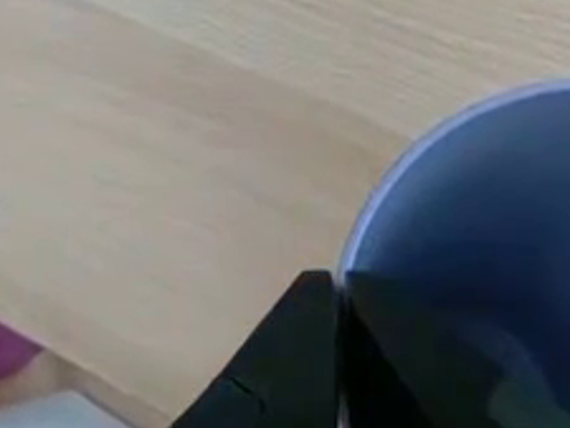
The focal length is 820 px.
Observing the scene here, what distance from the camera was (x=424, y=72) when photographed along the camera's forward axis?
261mm

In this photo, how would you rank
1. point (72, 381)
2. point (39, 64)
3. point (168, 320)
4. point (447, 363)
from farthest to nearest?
1. point (72, 381)
2. point (39, 64)
3. point (168, 320)
4. point (447, 363)

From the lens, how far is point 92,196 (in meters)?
0.260

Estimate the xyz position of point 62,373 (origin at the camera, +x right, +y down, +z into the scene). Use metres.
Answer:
(-0.105, 0.075, 0.391)

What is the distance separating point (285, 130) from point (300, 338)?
180mm

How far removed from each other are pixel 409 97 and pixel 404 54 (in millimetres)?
15

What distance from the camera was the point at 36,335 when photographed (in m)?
0.251

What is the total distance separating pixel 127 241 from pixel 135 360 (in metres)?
0.036

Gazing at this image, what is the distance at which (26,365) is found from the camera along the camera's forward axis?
39.5 cm

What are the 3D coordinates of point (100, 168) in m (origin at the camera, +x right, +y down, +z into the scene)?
(-0.059, -0.015, 0.263)

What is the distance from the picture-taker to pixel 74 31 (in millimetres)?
277

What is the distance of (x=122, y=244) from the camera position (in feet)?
0.838

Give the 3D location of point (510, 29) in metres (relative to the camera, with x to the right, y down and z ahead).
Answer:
(0.072, -0.060, 0.263)

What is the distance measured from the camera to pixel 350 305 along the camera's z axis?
3.79 inches

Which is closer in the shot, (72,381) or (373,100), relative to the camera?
(373,100)

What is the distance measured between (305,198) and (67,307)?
0.080 meters

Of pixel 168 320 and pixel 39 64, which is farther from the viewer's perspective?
pixel 39 64

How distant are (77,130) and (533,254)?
163 millimetres

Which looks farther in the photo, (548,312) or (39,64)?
(39,64)

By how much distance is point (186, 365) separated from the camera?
0.244 metres

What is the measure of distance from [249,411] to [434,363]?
0.020m

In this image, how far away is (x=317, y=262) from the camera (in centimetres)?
24.9

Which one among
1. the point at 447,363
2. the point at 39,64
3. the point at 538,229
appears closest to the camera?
the point at 447,363
